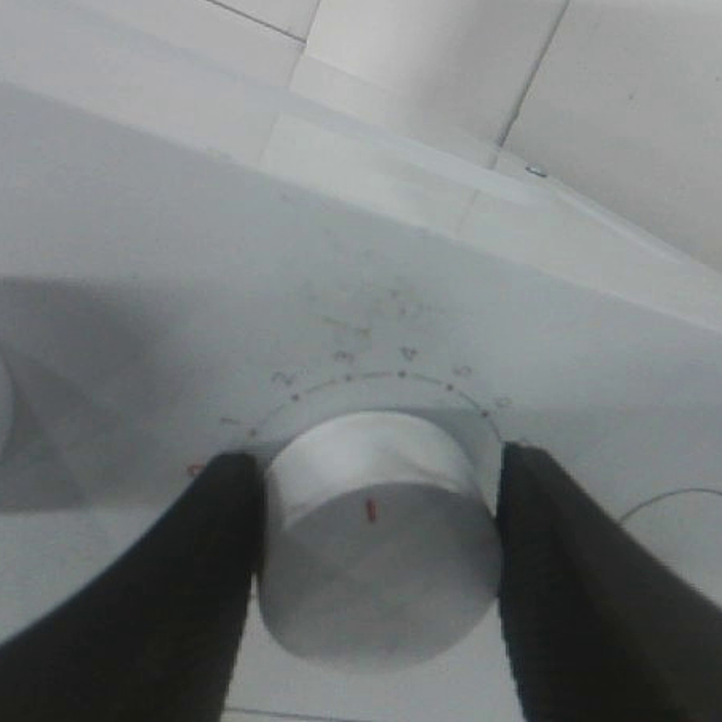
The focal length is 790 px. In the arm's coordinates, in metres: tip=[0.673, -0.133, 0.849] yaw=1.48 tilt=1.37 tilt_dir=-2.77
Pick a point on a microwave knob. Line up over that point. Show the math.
Microwave knob: at (372, 571)
Where the gripper would land: (373, 516)
Error right in the picture ≈ 0.002 m
Error up in the picture ≈ -0.009 m
Picture right, in the arm's axes = (cos(yaw), sin(yaw)) = (cos(1.48), sin(1.48)) = (0.091, 0.996)
Picture up, in the arm's axes = (-sin(yaw), cos(yaw)) = (-0.996, 0.091)
Move = error right × picture right + error up × picture up = 0.002 × (0.091, 0.996) + (-0.009) × (-0.996, 0.091) = (0.009, 0.001) m
Goal = tip + move = (0.673, -0.133) + (0.009, 0.001) = (0.682, -0.132) m
Distance to move = √(0.009² + 0.001²) = 0.009 m
Lined up already (within 0.02 m)? 0.009 < 0.02, so yes
